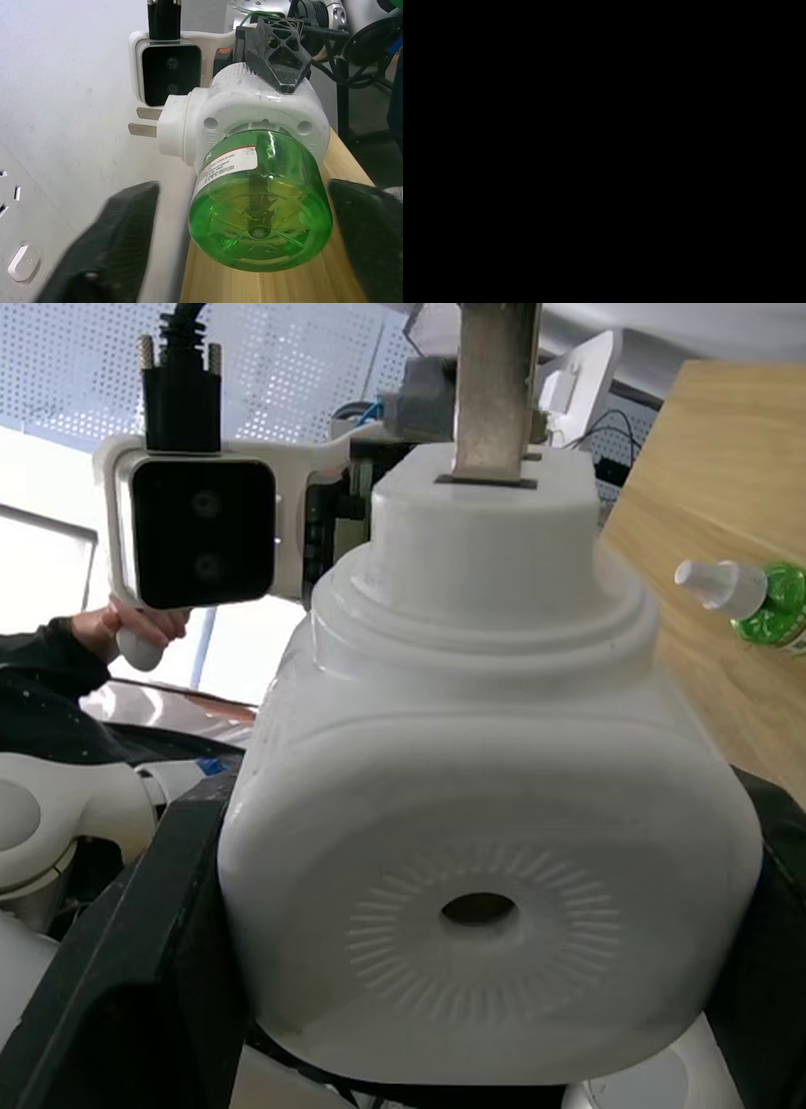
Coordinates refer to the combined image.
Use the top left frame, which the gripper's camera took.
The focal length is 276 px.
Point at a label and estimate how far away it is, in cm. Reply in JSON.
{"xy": [225, 165], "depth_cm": 9.2}
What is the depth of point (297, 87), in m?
0.11
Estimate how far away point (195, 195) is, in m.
0.10
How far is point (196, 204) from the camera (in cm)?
9.2
